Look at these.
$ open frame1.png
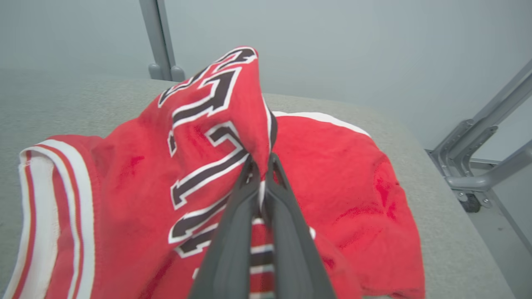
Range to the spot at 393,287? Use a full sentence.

The spot at 393,287 lies at roughly 14.8 cm from the camera.

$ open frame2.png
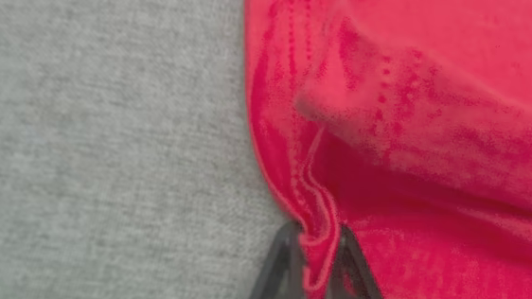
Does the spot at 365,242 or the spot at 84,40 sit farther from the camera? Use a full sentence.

Given the spot at 365,242 and the spot at 84,40, the farther one from the lens is the spot at 84,40.

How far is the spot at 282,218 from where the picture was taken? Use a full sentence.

Measured from the camera, the spot at 282,218 is 10.2 cm away.

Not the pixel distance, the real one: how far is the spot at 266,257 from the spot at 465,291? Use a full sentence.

The spot at 266,257 and the spot at 465,291 are 4.4 cm apart.

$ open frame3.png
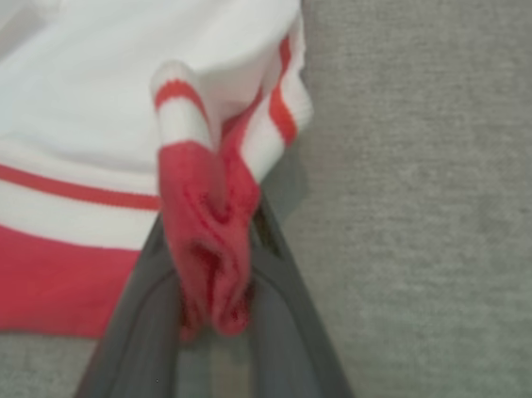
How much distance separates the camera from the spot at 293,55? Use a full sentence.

The spot at 293,55 is at a depth of 11.5 cm.

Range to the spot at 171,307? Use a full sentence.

The camera sees the spot at 171,307 at a depth of 7.3 cm.

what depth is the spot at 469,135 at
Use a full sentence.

The camera sees the spot at 469,135 at a depth of 10.8 cm.

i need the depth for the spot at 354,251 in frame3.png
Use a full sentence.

In camera coordinates, the spot at 354,251 in frame3.png has a depth of 9.9 cm.

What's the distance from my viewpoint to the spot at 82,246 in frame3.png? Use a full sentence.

The spot at 82,246 in frame3.png appears at a camera distance of 10.5 cm.

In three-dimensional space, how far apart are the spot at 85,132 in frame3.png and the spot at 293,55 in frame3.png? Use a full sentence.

A straight line from the spot at 85,132 in frame3.png to the spot at 293,55 in frame3.png would be 5.6 cm long.

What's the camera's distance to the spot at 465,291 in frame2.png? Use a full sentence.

As far as I can tell, the spot at 465,291 in frame2.png is 9.2 cm from the camera.

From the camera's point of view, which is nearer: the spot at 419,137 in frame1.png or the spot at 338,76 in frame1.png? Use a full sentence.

Between the spot at 419,137 in frame1.png and the spot at 338,76 in frame1.png, the one that comes first in depth is the spot at 338,76 in frame1.png.

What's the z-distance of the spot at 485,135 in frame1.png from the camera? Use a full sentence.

The z-distance from the camera to the spot at 485,135 in frame1.png is 62.8 cm.

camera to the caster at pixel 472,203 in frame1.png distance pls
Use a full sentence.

From the lens, the caster at pixel 472,203 in frame1.png is about 62.1 cm away.

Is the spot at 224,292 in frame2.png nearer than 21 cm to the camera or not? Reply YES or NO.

YES

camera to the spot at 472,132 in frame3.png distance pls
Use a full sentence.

From the lens, the spot at 472,132 in frame3.png is about 10.8 cm away.

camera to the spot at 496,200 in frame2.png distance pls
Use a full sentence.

Looking through the camera, the spot at 496,200 in frame2.png is about 9.7 cm away.

